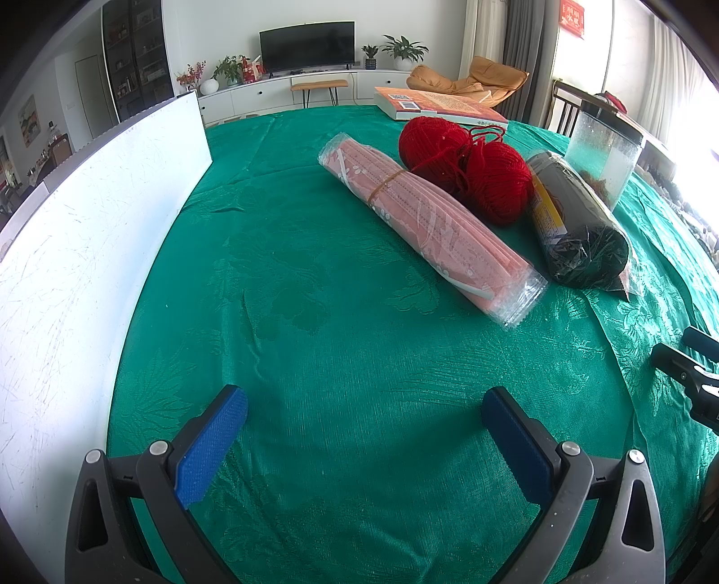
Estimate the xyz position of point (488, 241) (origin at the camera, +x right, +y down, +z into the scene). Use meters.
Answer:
(0.062, -0.033, 0.124)

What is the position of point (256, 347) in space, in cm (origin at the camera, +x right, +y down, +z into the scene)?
(-5.0, 1.8, 12.3)

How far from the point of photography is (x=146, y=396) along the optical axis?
10.4 cm

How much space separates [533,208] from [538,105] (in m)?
2.570

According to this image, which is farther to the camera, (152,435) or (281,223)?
(281,223)

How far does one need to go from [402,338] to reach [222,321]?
92mm

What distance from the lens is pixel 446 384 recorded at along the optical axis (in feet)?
0.371

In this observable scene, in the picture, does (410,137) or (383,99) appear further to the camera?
(383,99)

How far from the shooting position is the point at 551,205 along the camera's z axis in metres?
0.140

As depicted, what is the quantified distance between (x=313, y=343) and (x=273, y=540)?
8.9 centimetres

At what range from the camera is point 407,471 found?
0.092 meters

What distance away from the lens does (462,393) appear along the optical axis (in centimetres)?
11.0

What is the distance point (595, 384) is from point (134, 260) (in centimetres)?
29.2

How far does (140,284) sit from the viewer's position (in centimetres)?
14.4

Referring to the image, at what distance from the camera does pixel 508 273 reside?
0.113 metres

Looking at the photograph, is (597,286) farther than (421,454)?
Yes

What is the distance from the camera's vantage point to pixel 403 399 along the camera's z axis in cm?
11.0
